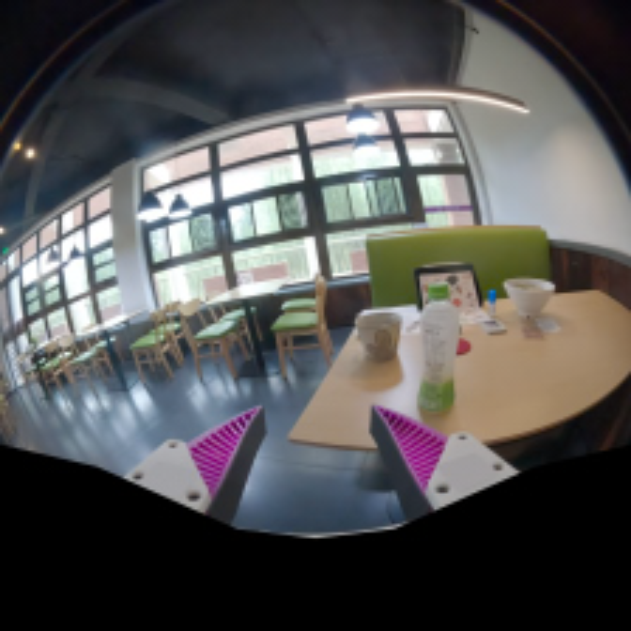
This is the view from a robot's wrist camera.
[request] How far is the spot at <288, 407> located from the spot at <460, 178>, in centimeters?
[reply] roughly 364.9 centimeters
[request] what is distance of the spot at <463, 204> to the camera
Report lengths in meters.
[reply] roughly 2.816 meters
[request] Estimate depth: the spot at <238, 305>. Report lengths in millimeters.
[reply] roughly 3206 millimeters
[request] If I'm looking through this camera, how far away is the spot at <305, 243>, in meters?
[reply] roughly 3.296 meters
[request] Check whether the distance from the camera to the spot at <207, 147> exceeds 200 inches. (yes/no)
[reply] no
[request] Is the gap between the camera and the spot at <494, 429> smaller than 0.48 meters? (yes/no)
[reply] yes
